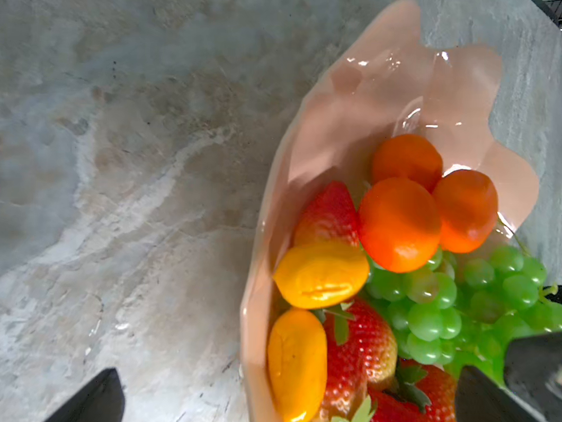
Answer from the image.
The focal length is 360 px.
How far do I need to slide sideways to line up with the longer yellow fruit near (295,349)? Maybe 2 mm to the right.
Say whether the shell-shaped peach-pink fruit bowl near (394,88) is less than 100 mm from the pincer tips. Answer yes or no. No.
From this vantage point, how far off is the longer yellow fruit near (295,349)? Roughly 137 mm from the viewpoint.
